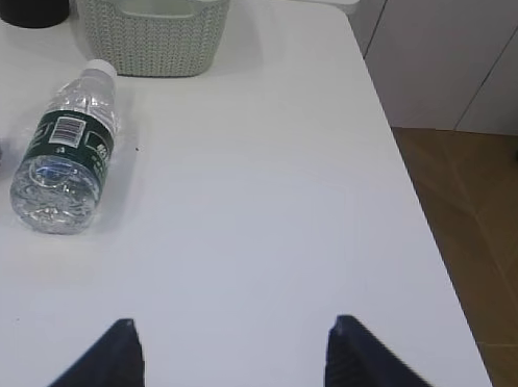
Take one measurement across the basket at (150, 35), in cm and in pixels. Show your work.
True size ≈ 13.4 cm
Edges: (87, 35), (221, 35)
Size in the image = 221 − 87 = 134 px
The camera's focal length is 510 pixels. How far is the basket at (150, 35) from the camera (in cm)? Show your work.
Depth = focal length × true size / size in the image = 510 × 13.4 / 134 = 51.0 cm
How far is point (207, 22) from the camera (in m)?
0.498
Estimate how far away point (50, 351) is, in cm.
34.1
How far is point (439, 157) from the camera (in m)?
1.768
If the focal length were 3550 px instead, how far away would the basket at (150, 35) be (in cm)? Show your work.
Depth = focal length × true size / size in the image = 3550 × 13.4 / 134 = 355.0 cm
